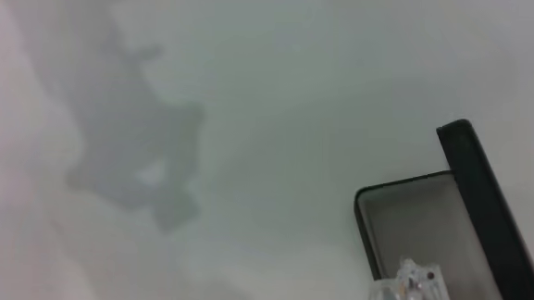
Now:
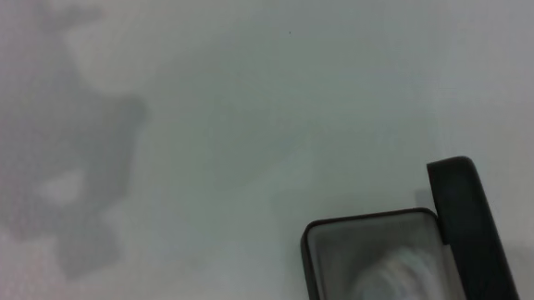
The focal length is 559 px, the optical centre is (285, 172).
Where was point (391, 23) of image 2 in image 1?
[417, 33]
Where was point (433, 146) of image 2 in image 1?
hidden
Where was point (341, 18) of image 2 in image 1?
[376, 34]
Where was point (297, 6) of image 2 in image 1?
[339, 31]
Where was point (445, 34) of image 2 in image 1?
[464, 35]
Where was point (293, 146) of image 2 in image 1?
[345, 137]
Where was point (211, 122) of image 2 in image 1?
[280, 127]
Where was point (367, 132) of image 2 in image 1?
[404, 120]
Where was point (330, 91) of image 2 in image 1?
[371, 92]
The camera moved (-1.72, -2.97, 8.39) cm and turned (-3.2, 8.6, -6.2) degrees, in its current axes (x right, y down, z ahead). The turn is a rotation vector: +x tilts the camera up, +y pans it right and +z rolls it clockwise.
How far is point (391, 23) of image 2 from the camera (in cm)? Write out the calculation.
Match in image 1: (417, 33)
Lens distortion: small
Corrected for the turn = (417, 33) rotated by (3.2, -8.6, 6.2) degrees = (348, 14)
Parallax in x = 348 - 391 = -43 px
Pixels from centre = 348 - 285 = 63 px
Depth = (focal length × move right - pixels from centre × move ahead) / parallax = (559 × (-1.72) - 63 × 8.39) / (-43) = (-961.48 - 528.57) / (-43) = -1490.05 / (-43) = 34.7 cm
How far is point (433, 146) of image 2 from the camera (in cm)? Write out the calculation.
Match in image 1: hidden, so can't triangulate
Estimated depth ≈ 30.7 cm
